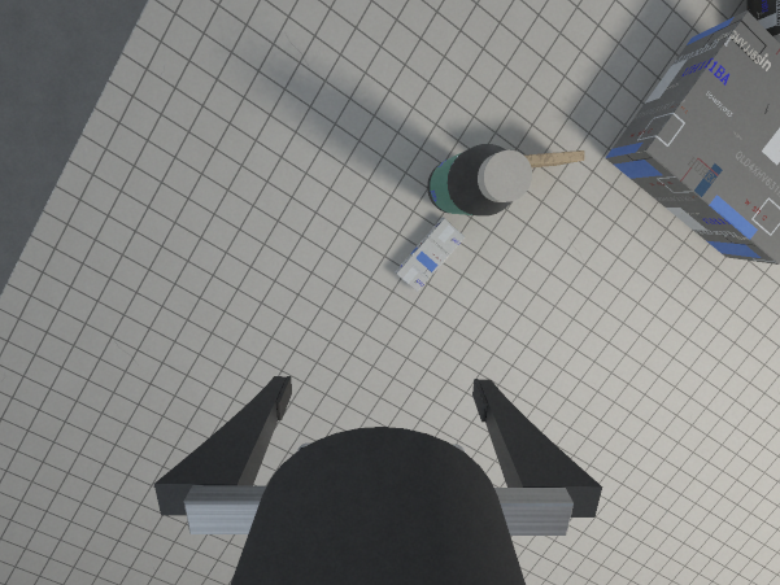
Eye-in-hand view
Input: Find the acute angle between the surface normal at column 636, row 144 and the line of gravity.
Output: ~90 deg
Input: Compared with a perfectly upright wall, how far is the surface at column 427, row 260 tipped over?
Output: ~90 deg
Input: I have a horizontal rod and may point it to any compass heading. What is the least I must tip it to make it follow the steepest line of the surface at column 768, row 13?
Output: ~72 deg
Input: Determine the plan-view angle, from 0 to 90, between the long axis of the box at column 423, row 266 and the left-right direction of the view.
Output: ~49 deg
